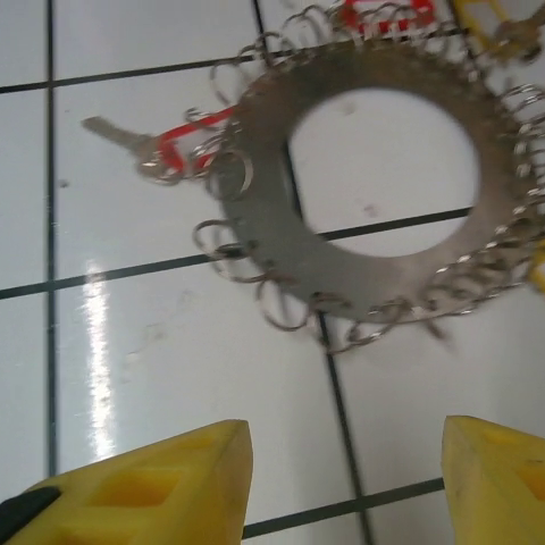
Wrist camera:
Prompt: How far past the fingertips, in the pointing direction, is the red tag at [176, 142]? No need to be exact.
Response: The red tag at [176, 142]: 13 centimetres.

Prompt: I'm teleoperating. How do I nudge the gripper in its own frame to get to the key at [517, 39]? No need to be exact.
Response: Move 9 centimetres to the right, 8 centimetres up and 19 centimetres forward.

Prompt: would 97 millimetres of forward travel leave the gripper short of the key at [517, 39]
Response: yes

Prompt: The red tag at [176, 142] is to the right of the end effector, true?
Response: no

